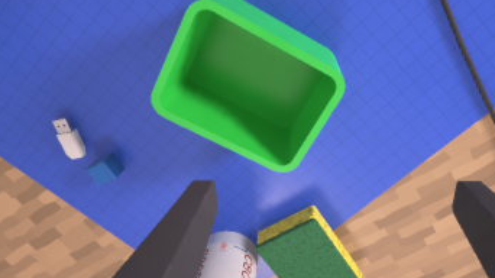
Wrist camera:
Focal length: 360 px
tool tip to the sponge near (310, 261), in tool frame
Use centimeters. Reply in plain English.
0.1 centimeters left, 18.5 centimeters down and 16.1 centimeters forward from the fingertips.
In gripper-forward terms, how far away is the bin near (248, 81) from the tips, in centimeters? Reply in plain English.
The bin near (248, 81) is 18.4 centimeters ahead.
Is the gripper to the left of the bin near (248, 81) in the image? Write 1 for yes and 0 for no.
0
